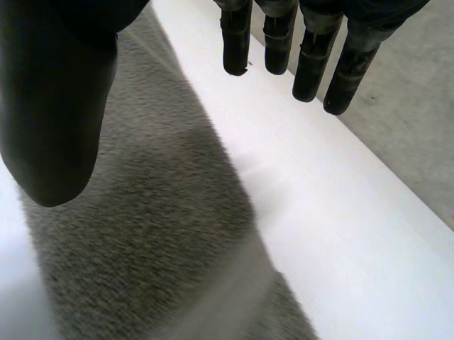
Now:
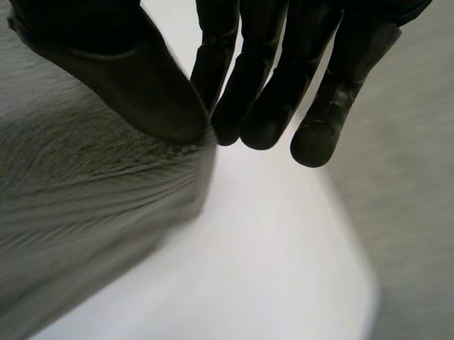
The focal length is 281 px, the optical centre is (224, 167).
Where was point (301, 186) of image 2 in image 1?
[382, 191]
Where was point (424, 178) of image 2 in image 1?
out of view
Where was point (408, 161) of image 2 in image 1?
out of view
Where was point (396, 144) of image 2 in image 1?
out of view
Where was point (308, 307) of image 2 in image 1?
out of view
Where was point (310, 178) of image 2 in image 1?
[385, 181]
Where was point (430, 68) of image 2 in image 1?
out of view
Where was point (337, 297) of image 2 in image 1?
out of view
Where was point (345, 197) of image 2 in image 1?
[429, 194]
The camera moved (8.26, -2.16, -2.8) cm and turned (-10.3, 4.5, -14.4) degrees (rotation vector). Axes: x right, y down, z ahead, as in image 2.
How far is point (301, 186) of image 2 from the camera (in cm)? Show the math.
In image 1: (382, 191)
Lens distortion: small
With the camera's turn undone = (382, 191) rotated by (10.3, -4.5, 14.4) degrees = (349, 175)
Disparity in x = 349 - 301 = 48 px
Pixels from centre = 349 - 224 = 125 px
Depth = (focal length * move right - pixels from centre * move ahead) / disparity = (281 * 8.26 - 125 * (-2.8)) / 48 = (2321.06 - (-350)) / 48 = 2671.06 / 48 = 55.6 cm
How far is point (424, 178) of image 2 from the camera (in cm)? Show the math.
In image 1: out of view, so can't triangulate
Depth ~ 52.4 cm
